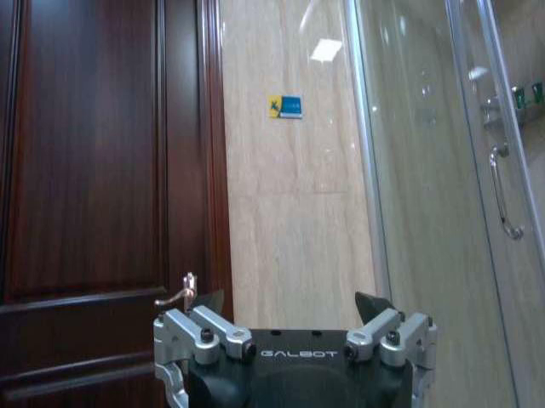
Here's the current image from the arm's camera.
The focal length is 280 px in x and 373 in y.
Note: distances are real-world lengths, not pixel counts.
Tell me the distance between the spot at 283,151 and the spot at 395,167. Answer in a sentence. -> The actual distance between the spot at 283,151 and the spot at 395,167 is close to 39.5 cm.
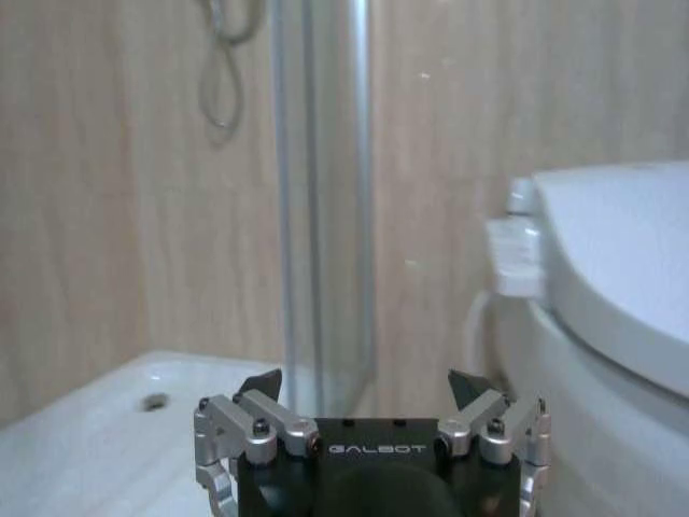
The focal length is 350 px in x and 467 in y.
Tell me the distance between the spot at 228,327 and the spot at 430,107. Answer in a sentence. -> The actual distance between the spot at 228,327 and the spot at 430,107 is close to 69.3 cm.
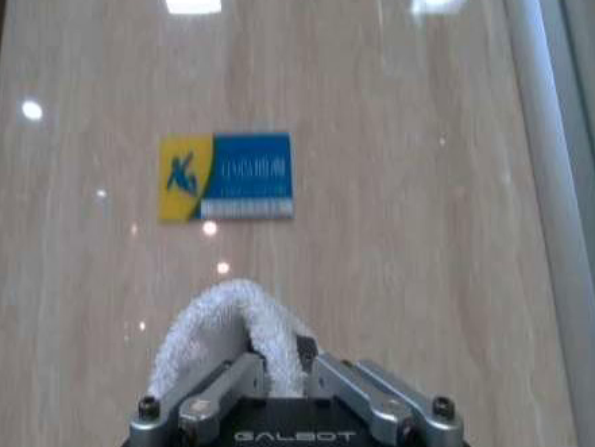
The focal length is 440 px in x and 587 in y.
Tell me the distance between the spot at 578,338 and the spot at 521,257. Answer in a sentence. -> The actual distance between the spot at 578,338 and the spot at 521,257 is close to 6.5 cm.
